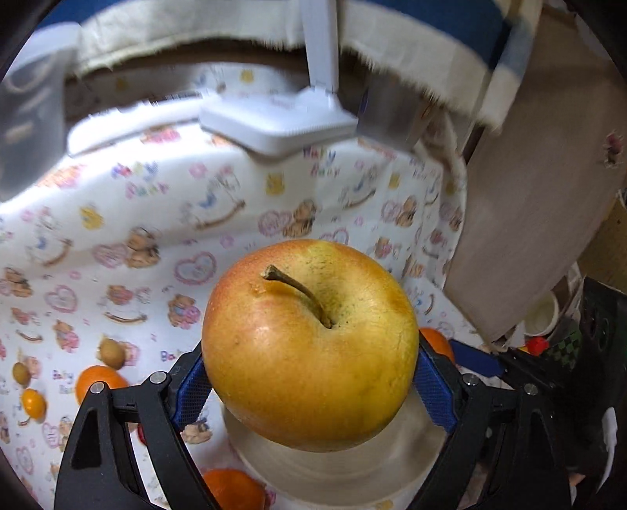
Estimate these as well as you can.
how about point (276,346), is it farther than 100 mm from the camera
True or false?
False

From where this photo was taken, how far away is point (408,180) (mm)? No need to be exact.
235 mm

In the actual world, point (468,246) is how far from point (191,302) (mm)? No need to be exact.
343 mm

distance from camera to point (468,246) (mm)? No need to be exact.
286 mm

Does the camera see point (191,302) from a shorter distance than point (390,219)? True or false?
True

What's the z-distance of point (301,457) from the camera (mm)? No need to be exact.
134 mm

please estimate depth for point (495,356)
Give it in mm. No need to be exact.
135 mm

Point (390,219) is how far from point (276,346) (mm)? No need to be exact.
222 mm

